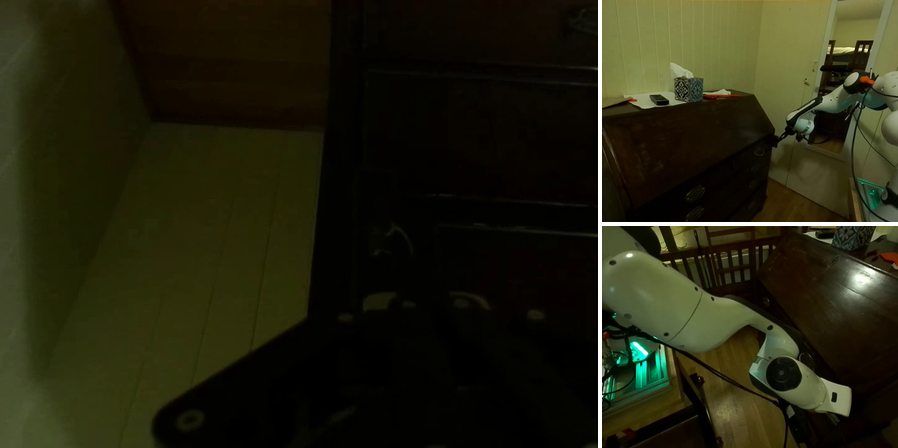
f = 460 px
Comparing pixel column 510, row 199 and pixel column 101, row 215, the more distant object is pixel column 101, row 215.
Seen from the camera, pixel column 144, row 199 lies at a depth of 38.7 inches.
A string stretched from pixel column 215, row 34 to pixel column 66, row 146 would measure 13.9 inches.
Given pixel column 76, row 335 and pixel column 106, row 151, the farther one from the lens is pixel column 106, row 151.
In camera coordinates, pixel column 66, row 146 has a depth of 32.2 inches.
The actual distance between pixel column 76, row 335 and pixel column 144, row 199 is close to 11.9 inches.
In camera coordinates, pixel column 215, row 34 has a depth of 36.3 inches.
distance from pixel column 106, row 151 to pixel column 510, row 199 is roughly 33.9 inches
